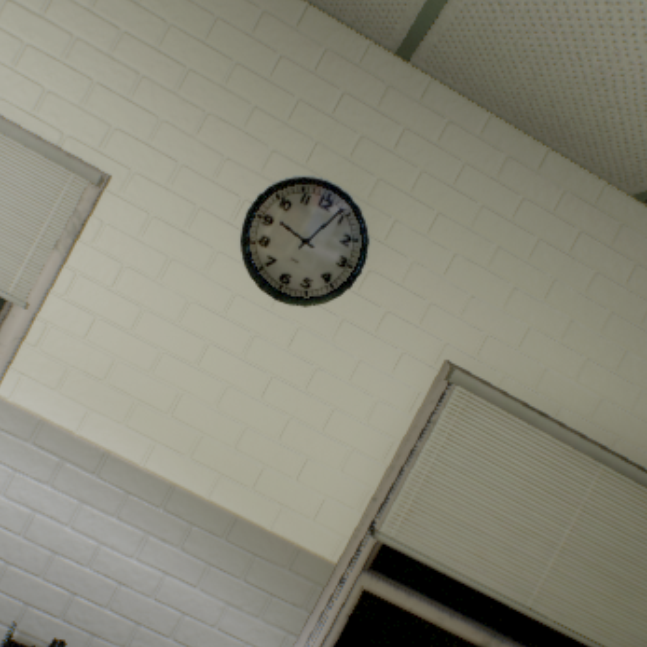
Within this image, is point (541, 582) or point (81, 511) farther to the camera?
point (541, 582)

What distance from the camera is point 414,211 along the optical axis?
85.7 inches

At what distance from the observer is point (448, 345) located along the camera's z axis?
2196 millimetres

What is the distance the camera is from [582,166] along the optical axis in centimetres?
223

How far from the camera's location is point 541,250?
2.25m

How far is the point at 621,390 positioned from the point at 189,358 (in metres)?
1.61

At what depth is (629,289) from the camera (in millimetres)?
2295

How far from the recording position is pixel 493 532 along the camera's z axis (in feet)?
7.08

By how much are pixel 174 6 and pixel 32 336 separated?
1225mm

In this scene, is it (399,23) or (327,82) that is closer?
(399,23)

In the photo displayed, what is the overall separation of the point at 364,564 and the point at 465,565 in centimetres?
37

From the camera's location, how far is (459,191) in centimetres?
220

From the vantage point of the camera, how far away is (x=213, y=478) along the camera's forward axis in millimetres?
2072

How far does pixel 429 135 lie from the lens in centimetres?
219

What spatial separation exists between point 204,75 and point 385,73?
0.63 m

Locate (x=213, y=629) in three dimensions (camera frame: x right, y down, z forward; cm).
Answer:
(-40, 110, 207)

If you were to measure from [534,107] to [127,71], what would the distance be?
1.36 m

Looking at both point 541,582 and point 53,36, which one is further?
point 541,582

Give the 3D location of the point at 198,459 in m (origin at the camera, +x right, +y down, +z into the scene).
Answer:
(-0.45, 0.48, 2.06)

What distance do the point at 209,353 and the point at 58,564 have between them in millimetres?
900

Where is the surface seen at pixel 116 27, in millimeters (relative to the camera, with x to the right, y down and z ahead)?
(-708, -1000, 2029)
